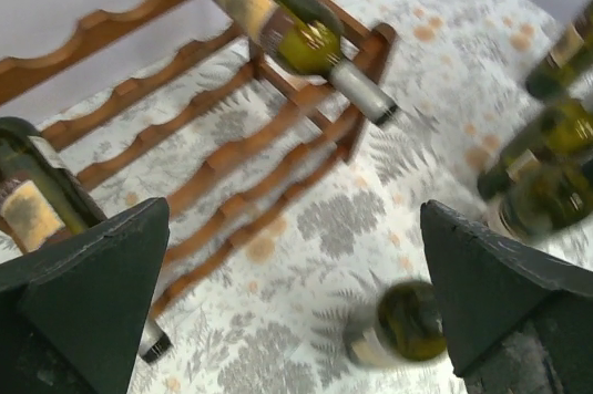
**Question:** Should the end effector go left or right so it's aligned with the reddish-brown wine rack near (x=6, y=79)? Reply in plain English.
**Answer:** The reddish-brown wine rack is positioned to the gripper's left.

**Question:** Along the approach direction, how far must the gripper still advance to reach the reddish-brown wine rack? Roughly is fine. Reply in plain English.
**Answer:** Along the tool axis, the reddish-brown wine rack sits beyond the tool tip by 23 cm.

